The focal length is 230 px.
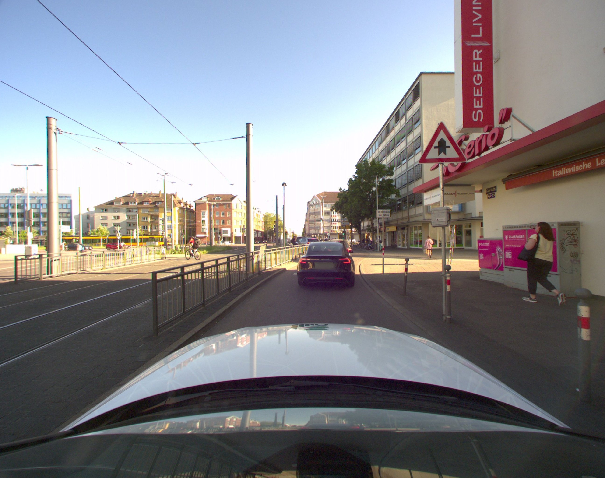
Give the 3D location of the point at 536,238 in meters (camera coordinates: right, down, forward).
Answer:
(4.85, 0.01, 4.78)

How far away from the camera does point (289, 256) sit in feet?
43.5

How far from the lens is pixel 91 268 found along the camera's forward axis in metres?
11.9

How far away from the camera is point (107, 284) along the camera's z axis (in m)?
7.45

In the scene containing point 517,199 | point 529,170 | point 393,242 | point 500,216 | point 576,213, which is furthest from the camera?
point 393,242

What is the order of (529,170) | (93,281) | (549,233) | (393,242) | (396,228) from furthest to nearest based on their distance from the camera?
(393,242)
(396,228)
(93,281)
(529,170)
(549,233)

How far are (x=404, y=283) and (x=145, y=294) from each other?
7.51 metres

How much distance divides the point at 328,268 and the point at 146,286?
5.68 meters

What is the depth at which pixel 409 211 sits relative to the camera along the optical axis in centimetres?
2901

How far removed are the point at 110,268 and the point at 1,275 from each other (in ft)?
13.3

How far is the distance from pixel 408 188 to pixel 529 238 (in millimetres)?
26316

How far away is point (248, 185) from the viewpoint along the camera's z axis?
9910mm

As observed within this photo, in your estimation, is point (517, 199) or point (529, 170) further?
point (517, 199)

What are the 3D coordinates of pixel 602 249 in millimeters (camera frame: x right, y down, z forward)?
(6277, 252, 4807)

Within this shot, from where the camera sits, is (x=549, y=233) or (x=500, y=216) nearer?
(x=549, y=233)

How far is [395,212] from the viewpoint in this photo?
3337cm

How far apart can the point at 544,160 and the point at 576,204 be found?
4.07 feet

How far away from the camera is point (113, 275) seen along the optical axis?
969 cm

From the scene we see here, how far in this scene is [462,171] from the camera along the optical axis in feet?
21.7

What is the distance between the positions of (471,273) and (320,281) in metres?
6.47

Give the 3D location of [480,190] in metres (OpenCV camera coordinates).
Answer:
(6.29, -1.68, 8.22)

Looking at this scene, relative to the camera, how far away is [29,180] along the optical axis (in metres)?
21.5

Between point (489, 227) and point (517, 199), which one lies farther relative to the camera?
point (489, 227)
